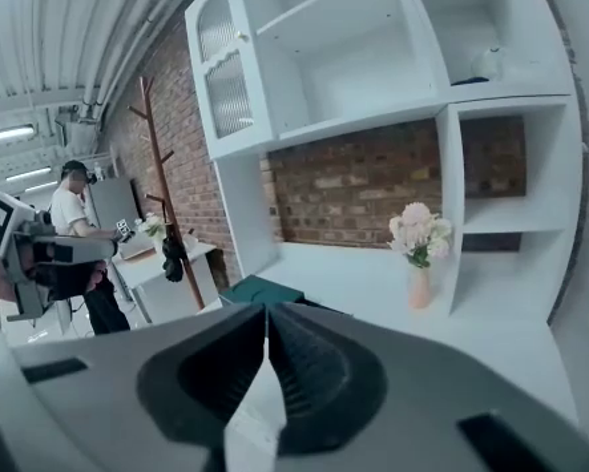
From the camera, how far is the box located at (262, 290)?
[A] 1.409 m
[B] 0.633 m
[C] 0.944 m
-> B
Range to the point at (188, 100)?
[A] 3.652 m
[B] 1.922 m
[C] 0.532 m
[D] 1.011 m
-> D
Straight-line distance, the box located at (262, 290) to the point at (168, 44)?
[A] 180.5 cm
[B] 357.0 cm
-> A
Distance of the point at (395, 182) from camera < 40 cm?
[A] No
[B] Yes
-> A
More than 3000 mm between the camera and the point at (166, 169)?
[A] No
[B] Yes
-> A
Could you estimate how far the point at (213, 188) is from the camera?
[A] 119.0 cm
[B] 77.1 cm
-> A
